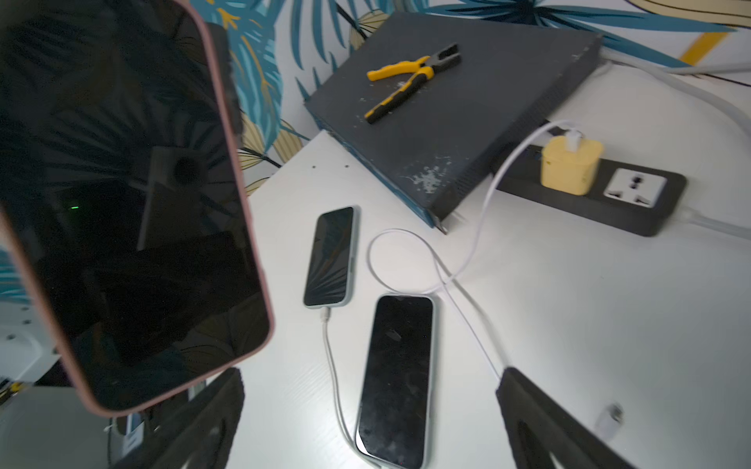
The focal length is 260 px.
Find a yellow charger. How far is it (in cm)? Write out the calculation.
Pixel: (569, 164)
Edges: (560, 191), (578, 132)
Size in the image = √((578 − 560)² + (191 − 132)²) = 62 px
Actual size ≈ 5.7 cm
Depth = focal length × actual size / size in the image = 260 × 5.7 / 62 = 23.9 cm
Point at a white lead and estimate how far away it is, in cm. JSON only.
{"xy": [330, 352], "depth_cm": 32.5}
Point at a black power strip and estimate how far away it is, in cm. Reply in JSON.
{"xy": [634, 210], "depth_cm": 23.4}
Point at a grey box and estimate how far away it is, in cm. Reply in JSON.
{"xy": [487, 122], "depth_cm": 32.8}
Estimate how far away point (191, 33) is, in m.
0.099
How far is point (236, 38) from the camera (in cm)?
50.4
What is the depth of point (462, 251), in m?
0.316
